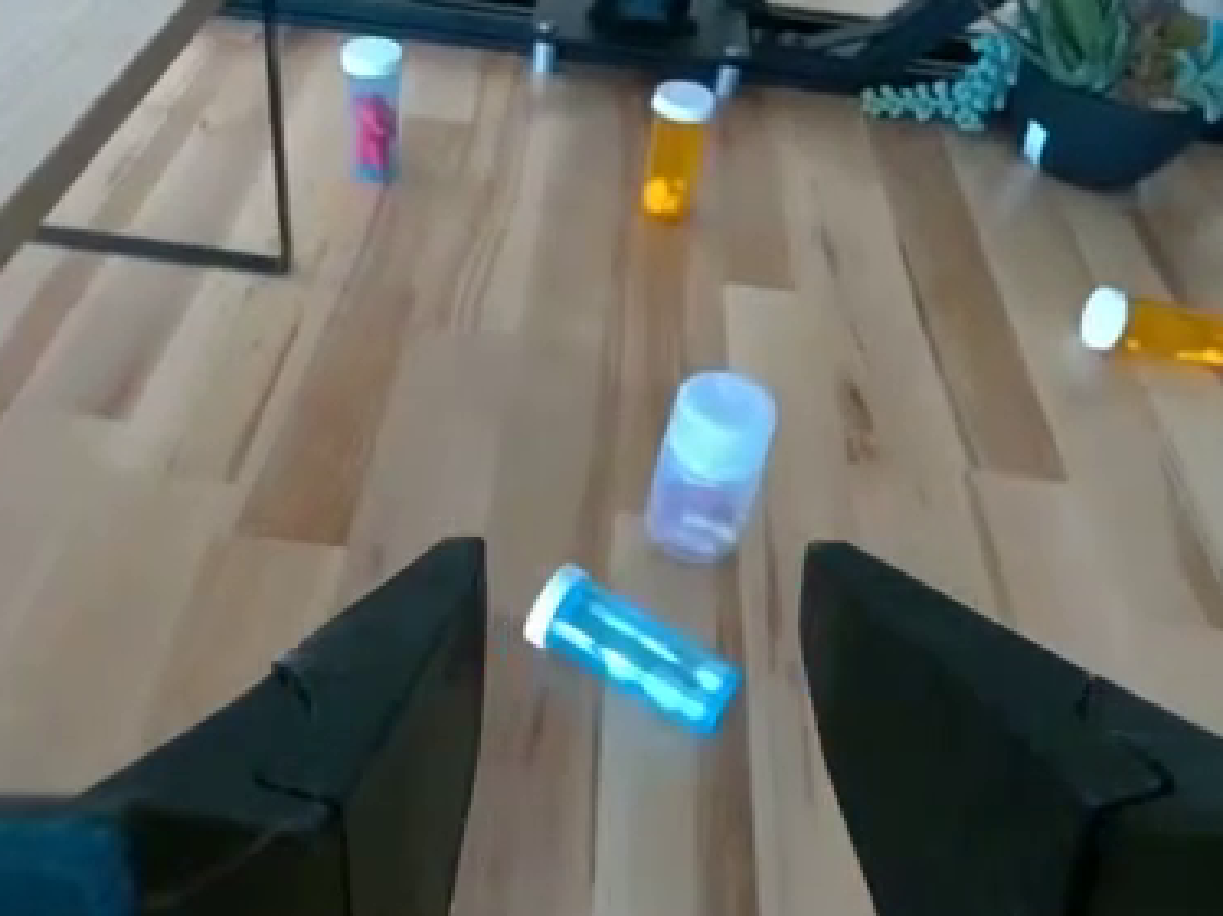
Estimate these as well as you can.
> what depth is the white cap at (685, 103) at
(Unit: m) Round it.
About 0.48m
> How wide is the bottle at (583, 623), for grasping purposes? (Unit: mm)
About 23mm
